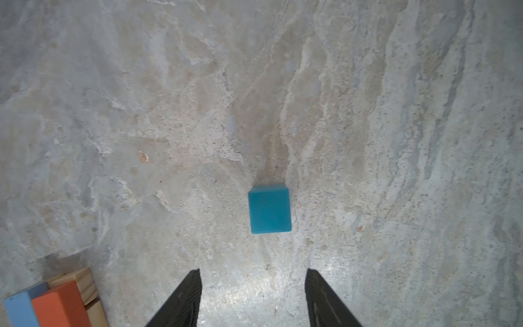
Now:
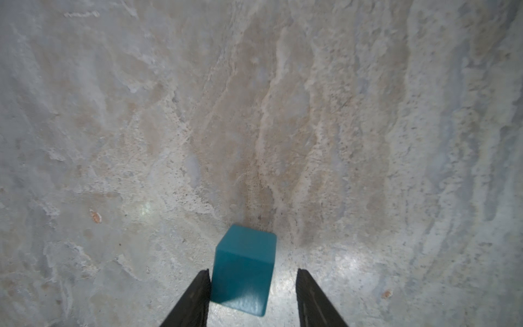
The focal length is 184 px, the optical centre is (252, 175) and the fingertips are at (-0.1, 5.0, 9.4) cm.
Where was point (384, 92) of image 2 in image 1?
[369, 88]
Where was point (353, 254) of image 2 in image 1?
[340, 198]
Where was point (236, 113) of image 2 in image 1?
[269, 90]
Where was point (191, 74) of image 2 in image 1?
[239, 57]
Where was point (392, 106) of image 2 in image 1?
[373, 98]
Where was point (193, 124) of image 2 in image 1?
[236, 93]
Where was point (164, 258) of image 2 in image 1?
[197, 195]
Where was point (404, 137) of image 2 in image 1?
[379, 119]
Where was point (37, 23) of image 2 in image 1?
[122, 2]
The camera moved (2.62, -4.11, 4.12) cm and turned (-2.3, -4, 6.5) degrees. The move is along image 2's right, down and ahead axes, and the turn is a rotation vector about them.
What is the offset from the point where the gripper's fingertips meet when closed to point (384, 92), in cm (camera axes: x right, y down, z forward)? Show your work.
Same point in image 1: (369, 88)
Lens distortion: small
With the camera's turn undone = (369, 88) rotated by (2.3, 4, -6.5) degrees = (379, 60)
Shift in y = 60 - 92 = -32 px
Pixels from centre = 60 - 175 = -115 px
Depth = (focal length × move down - pixels from centre × move ahead) / shift = (184 × (-4.11) - (-115) × 4.12) / (-32) = (-756.24 - (-473.8)) / (-32) = -282.44 / (-32) = 8.8 cm
Right of the camera ≈ 6.4 cm
Down from the camera ≈ -3.7 cm
Offset = (right, down, depth) - fingertips = (6.4, -3.7, 8.8) - (-0.1, 5.0, 9.4) = (6.5, -8.7, -0.6) cm
Would the fingertips close on that exact spot? no
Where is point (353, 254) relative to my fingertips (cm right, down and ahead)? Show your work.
Same point in image 1: (340, 198)
Lens distortion: small
With the camera's turn undone = (340, 198) rotated by (2.3, 4, -6.5) degrees = (358, 180)
Shift in y = 180 - 254 = -74 px
Pixels from centre = 180 - 175 = 5 px
Depth = (focal length × move down - pixels from centre × move ahead) / shift = (184 × (-4.11) - 5 × 4.12) / (-74) = (-756.24 - 20.6) / (-74) = -776.84 / (-74) = 10.5 cm
Right of the camera ≈ 5.8 cm
Down from the camera ≈ 4.2 cm
Offset = (right, down, depth) - fingertips = (5.8, 4.2, 10.5) - (-0.1, 5.0, 9.4) = (5.9, -0.8, 1.1) cm
Would the fingertips close on that exact spot? no
